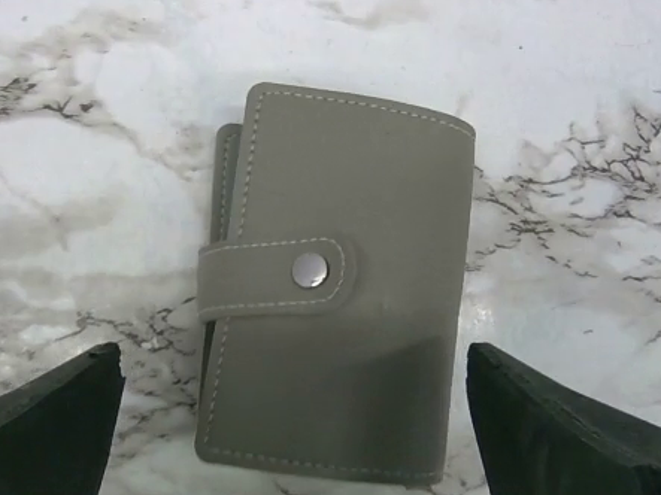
Prompt: the card holder located at (x=331, y=263) how wide
Response: 7.3 cm

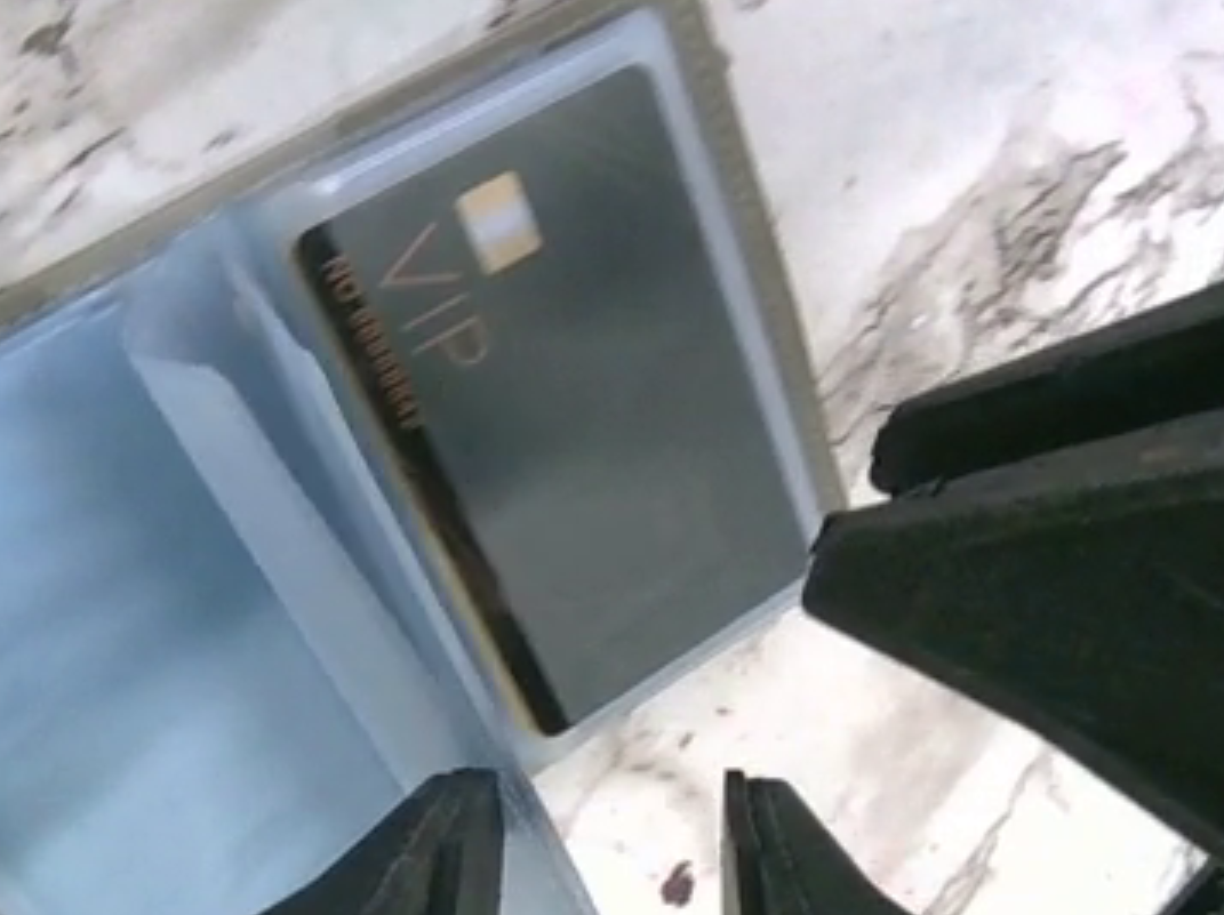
Prompt: the dark VIP credit card located at (x=526, y=303) how wide
Response: 5.4 cm

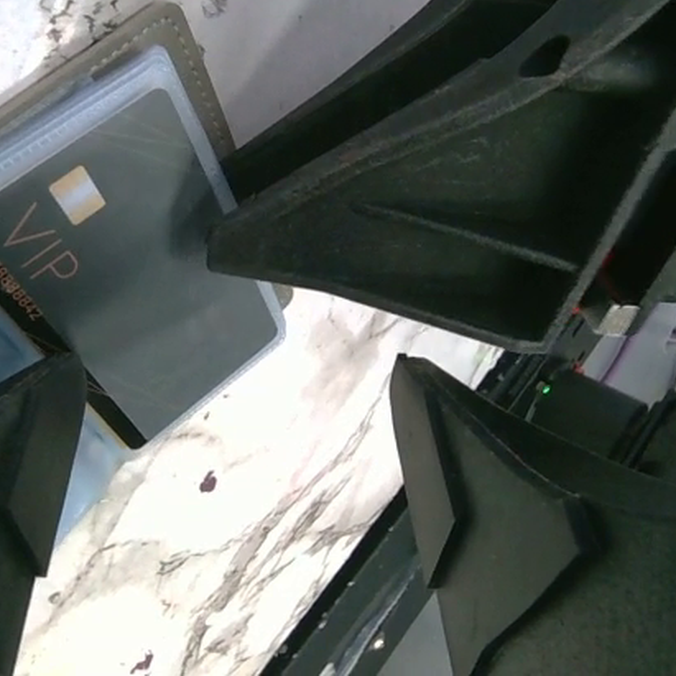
Prompt: the black VIP credit card located at (x=86, y=249) how wide
Response: 5.3 cm

